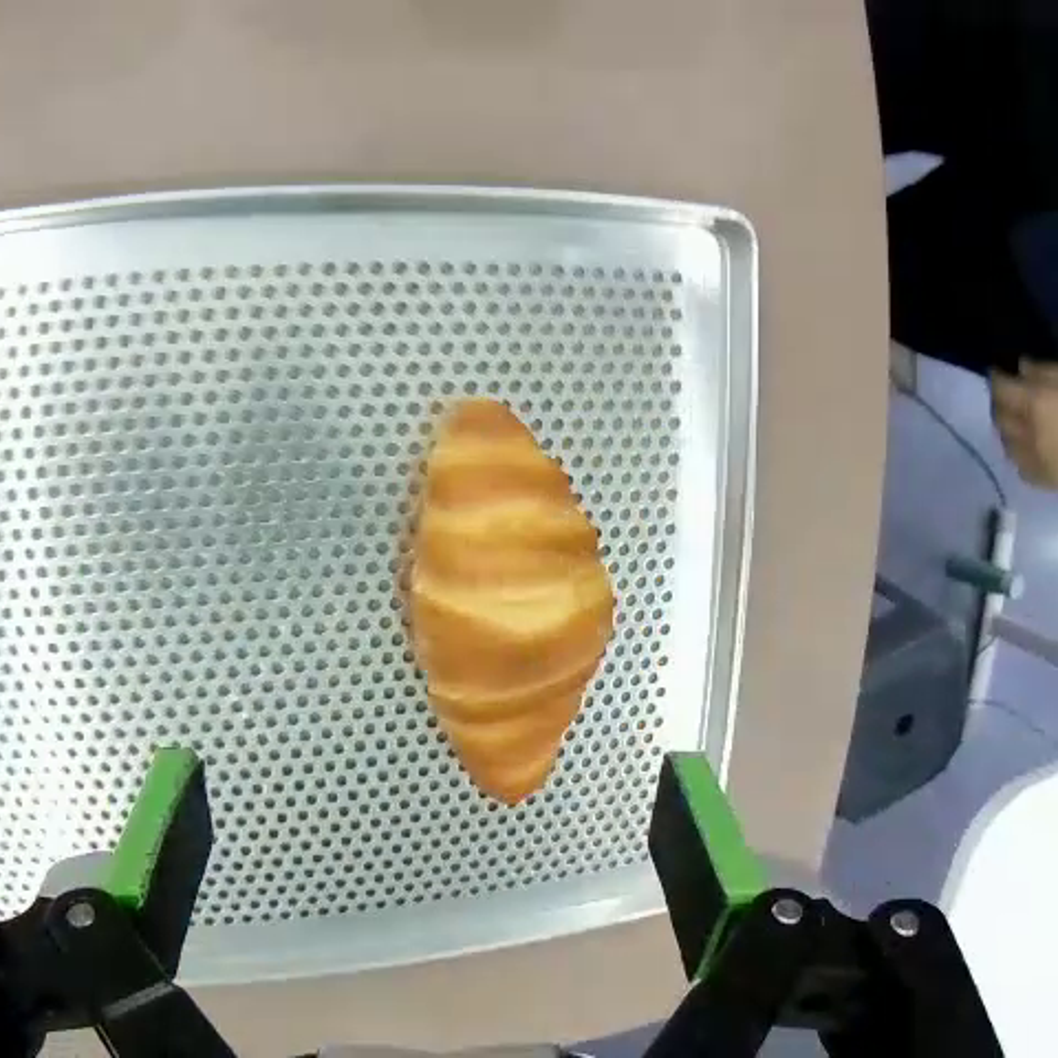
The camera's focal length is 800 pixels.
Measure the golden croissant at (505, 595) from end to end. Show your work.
True size: about 12.9 cm
Edge pixels: (451, 410), (554, 759)
Size in pixels = sqrt((554 - 451)^2 + (759 - 410)^2) = 364 px
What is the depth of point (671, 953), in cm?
36.1
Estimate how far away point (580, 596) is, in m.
0.251
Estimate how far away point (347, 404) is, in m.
0.268
